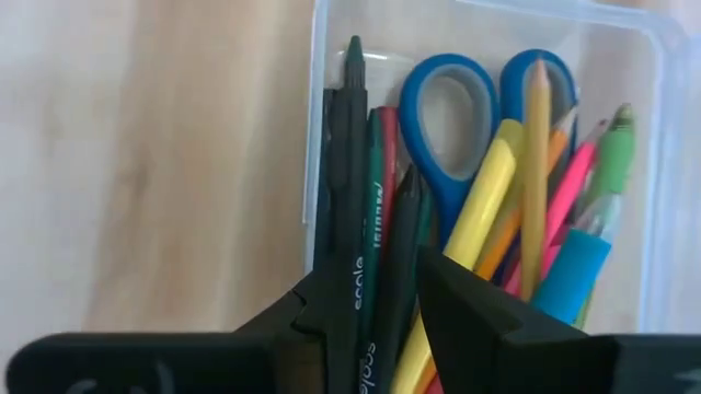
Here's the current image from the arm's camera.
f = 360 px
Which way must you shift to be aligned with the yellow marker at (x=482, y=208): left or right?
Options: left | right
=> right
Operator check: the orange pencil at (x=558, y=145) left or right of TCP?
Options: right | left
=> right
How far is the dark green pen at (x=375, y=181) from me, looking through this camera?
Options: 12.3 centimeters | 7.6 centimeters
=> 12.3 centimeters
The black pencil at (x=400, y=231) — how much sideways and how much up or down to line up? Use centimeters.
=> Right: 0.6 centimeters, up: 0.1 centimeters
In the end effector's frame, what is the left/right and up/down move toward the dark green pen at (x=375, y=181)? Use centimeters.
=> Left: 0.3 centimeters, up: 1.8 centimeters
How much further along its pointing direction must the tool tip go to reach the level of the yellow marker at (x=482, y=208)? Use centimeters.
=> 2.0 centimeters
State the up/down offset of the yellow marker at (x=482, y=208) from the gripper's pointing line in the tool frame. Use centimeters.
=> Up: 0.9 centimeters
